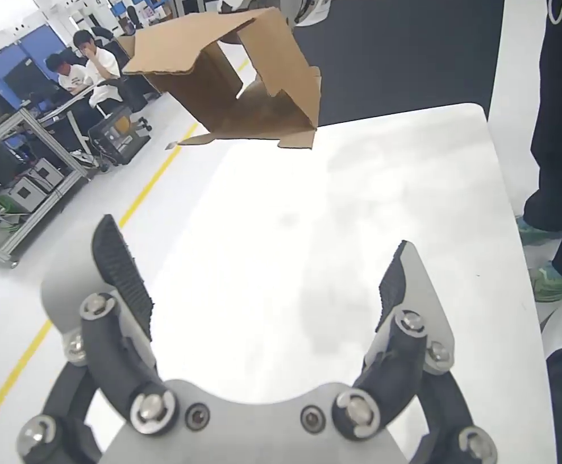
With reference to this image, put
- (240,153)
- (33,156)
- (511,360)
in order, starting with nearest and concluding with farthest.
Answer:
(511,360), (240,153), (33,156)

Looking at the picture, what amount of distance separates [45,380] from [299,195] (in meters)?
1.746

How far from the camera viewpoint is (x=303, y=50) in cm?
104.4

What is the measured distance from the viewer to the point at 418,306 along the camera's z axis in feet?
0.313

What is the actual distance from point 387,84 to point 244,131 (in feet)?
3.643

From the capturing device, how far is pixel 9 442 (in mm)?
1128

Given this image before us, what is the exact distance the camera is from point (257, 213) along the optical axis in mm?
567

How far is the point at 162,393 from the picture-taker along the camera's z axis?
0.059m

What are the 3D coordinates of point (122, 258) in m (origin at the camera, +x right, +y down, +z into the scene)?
(-0.059, 0.010, 0.095)

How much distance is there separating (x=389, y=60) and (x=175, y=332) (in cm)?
113.2

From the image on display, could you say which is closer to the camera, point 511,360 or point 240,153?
point 511,360

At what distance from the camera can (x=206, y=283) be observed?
497 millimetres

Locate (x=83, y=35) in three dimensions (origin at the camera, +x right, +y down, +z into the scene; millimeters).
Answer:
(-1999, -2002, 2429)

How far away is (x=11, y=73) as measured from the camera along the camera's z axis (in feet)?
6.894

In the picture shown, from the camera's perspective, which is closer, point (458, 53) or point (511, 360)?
point (511, 360)

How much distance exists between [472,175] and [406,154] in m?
0.118

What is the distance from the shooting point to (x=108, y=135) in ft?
8.308
